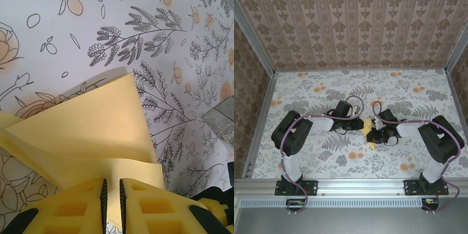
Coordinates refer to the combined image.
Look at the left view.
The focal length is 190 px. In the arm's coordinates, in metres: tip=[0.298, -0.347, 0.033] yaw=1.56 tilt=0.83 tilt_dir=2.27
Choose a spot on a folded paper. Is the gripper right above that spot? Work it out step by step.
Folded paper: at (84, 127)
Where the gripper would land: (94, 179)
Error right in the picture ≈ -0.009 m
Error up in the picture ≈ 0.030 m
Picture right, in the arm's axes = (cos(yaw), sin(yaw)) = (cos(1.56), sin(1.56)) = (0.011, 1.000)
Picture up, in the arm's axes = (-sin(yaw), cos(yaw)) = (-1.000, 0.011)
Move = error right · picture right + error up · picture up = -0.009 · (0.011, 1.000) + 0.030 · (-1.000, 0.011) = (-0.030, -0.009) m
Target = tip + move = (0.298, -0.347) + (-0.030, -0.009) = (0.268, -0.356) m
Length of the move = √((-0.030)² + (-0.009)²) = 0.031 m
Lined up (within 0.02 m)? 0.031 ≥ 0.02, so no
